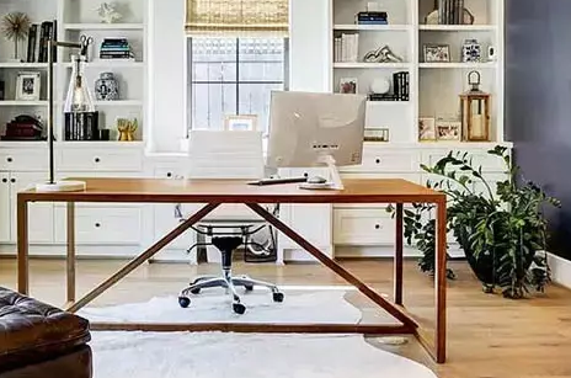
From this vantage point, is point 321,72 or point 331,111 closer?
point 331,111

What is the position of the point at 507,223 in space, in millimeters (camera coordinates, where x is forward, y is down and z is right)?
(4130, 192, 1279)

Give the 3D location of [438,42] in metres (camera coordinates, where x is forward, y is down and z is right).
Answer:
(5.46, -1.16, 1.20)

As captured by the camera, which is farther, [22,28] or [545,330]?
[22,28]

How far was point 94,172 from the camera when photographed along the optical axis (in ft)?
16.2

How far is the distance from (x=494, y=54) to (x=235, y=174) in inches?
109

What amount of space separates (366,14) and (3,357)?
155 inches

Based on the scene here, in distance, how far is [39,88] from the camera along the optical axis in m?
5.17

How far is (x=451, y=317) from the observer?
147 inches

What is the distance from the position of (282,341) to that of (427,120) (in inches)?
109

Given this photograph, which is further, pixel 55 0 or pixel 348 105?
pixel 55 0

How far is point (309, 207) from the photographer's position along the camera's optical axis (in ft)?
16.6

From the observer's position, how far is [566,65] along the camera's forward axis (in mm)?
4221

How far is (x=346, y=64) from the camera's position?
5.18 meters

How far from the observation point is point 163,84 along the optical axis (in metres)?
5.44

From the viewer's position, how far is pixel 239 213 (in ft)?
12.8

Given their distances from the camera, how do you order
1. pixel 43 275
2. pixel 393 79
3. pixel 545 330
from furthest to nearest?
pixel 393 79 > pixel 43 275 > pixel 545 330

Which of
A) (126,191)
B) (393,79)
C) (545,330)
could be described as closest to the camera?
(126,191)

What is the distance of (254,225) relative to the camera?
393 cm

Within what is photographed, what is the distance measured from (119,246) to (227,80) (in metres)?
1.58

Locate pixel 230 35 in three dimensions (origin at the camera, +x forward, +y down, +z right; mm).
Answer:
(5427, -1229, -438)

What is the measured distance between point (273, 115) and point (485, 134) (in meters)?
2.76

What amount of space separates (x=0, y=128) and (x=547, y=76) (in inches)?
158
